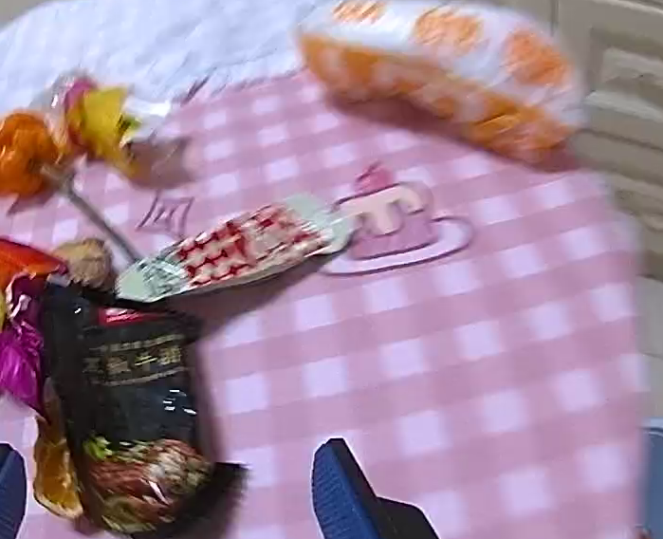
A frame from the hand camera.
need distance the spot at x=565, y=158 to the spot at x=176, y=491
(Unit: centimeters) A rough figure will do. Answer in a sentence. distance from the spot at x=565, y=158 to the spot at x=176, y=491 is roughly 18 centimeters
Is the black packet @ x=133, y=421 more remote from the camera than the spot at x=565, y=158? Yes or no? no
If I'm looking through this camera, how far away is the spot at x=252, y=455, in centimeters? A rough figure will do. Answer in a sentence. The range from the camera to the spot at x=252, y=455 is 16 centimeters.
